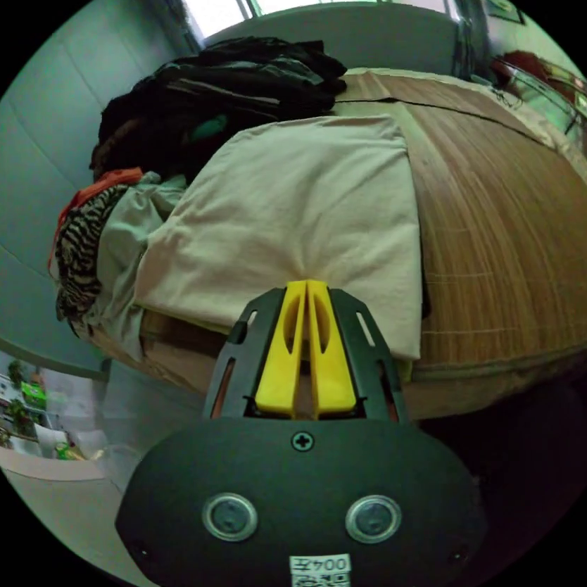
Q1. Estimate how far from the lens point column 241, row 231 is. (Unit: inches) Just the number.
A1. 9.7

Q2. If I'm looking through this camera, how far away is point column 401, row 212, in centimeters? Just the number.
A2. 21.4

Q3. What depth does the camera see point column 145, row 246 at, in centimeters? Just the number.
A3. 34.2

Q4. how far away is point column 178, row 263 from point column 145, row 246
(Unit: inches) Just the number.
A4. 7.3

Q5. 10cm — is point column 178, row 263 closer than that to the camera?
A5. nope

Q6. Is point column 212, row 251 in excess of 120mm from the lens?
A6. yep

